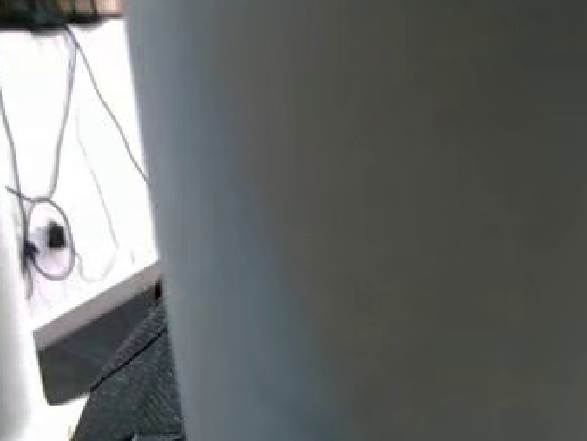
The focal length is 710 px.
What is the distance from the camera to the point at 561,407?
4.8 centimetres

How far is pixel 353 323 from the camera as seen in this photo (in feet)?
0.15

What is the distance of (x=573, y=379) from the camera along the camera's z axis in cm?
4.7

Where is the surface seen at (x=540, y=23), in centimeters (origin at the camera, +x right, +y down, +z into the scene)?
(1.3, -1.0, 3.6)

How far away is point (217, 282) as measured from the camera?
52mm

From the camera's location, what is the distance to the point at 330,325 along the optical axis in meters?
0.05

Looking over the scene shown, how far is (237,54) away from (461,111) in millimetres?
14

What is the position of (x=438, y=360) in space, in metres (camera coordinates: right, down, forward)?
(0.009, 0.009, 0.047)

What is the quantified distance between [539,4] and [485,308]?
19mm

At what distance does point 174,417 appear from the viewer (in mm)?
68

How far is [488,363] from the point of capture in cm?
4.6

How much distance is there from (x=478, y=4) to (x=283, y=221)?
0.02 m

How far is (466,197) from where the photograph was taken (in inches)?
1.60

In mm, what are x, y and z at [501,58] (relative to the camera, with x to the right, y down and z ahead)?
(11, -9, 37)

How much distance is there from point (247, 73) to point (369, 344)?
0.064 feet

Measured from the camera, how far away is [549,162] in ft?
0.13
